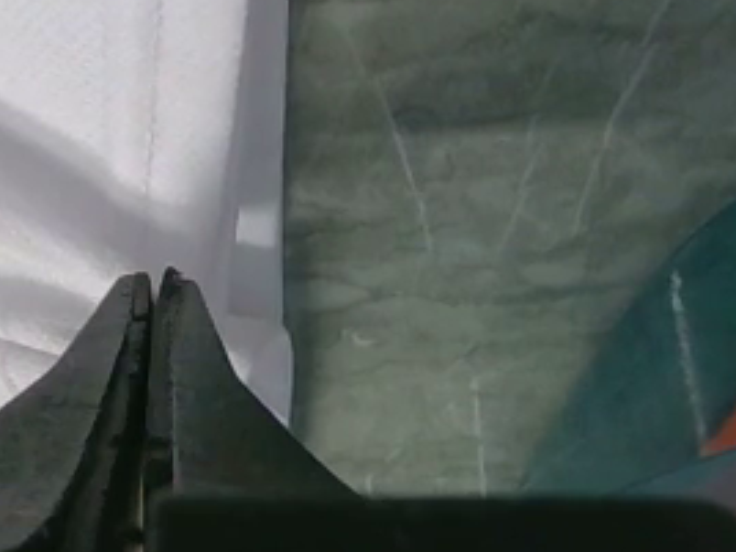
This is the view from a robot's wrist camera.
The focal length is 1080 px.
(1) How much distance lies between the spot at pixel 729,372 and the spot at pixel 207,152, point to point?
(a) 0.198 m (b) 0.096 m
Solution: b
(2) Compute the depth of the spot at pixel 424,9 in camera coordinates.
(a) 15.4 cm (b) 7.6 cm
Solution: a
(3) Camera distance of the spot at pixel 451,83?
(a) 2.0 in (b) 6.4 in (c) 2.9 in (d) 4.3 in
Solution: b
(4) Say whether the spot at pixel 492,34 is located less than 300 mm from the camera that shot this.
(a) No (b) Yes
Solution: b
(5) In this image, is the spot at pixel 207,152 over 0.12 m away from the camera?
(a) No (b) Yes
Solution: b
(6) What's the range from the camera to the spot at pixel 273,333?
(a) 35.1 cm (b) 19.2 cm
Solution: b
